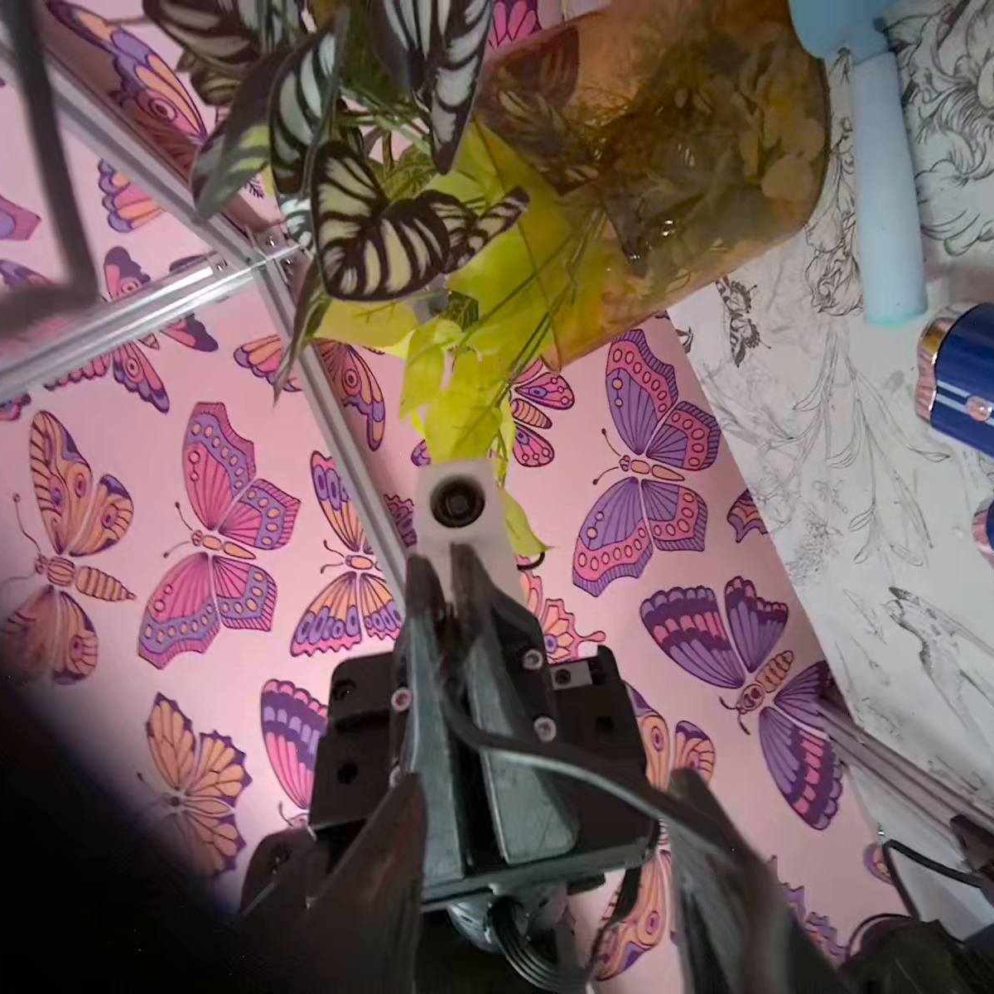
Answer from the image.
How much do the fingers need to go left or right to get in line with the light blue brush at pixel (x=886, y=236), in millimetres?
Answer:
About 147 millimetres right.
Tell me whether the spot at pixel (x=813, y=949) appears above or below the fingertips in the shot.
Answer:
The spot at pixel (x=813, y=949) appears below the fingertips in the shot.
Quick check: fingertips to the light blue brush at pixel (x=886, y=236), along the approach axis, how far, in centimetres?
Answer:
Roughly 20.2 centimetres ahead of the tips.
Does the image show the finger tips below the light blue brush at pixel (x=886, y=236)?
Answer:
Yes.
